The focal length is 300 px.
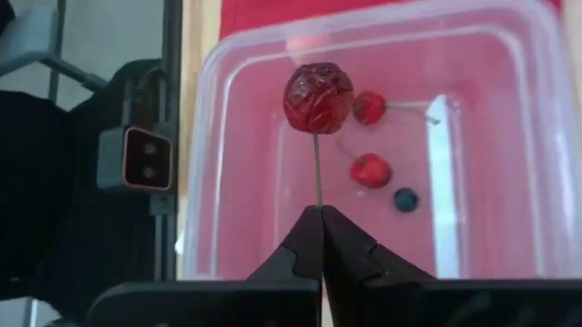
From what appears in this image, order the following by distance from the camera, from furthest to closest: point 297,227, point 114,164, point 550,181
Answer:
point 114,164, point 550,181, point 297,227

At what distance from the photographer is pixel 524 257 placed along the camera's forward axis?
137 millimetres

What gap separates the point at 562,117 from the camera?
0.383 ft

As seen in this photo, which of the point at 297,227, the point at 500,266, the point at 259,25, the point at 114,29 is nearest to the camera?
the point at 297,227

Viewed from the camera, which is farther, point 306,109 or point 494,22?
point 494,22

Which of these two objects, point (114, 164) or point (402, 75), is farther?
point (114, 164)

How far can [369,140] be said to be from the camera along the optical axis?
20.1 centimetres

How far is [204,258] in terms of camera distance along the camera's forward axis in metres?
0.172

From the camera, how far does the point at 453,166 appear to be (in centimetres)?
18.2

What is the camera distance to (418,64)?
0.561ft

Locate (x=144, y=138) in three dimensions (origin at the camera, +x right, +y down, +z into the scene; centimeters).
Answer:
(-10.6, -1.8, 21.4)

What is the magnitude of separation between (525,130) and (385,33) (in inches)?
3.16

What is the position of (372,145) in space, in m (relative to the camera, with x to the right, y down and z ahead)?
(0.054, -0.012, 0.200)

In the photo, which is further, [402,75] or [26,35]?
[26,35]

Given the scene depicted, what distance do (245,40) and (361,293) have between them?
15.5 cm

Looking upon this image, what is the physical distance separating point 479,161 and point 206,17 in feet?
0.793

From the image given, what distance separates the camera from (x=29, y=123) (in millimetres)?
500

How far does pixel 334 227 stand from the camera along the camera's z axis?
0.085 metres

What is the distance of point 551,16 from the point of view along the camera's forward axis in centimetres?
12.3

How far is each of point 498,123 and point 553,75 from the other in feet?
0.128

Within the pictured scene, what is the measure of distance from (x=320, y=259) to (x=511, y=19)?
0.466 ft

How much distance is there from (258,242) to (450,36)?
0.171m

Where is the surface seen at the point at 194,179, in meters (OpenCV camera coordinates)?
(-0.055, 0.009, 0.170)
